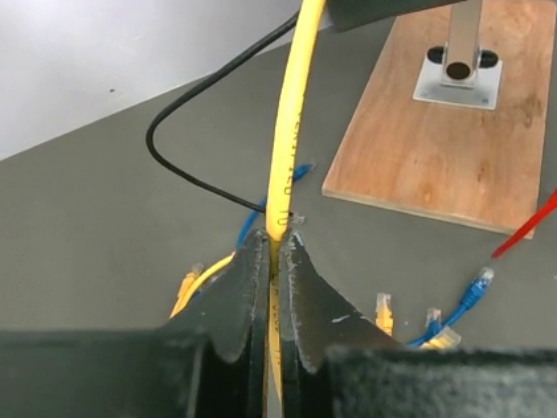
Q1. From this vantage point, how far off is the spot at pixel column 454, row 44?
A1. 57.4 cm

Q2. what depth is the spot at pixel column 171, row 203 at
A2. 61.8 cm

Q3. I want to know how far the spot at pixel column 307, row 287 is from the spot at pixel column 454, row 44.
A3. 54.9 cm

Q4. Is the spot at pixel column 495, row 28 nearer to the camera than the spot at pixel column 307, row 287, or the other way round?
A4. the spot at pixel column 307, row 287

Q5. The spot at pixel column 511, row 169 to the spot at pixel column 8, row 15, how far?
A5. 60.5 cm

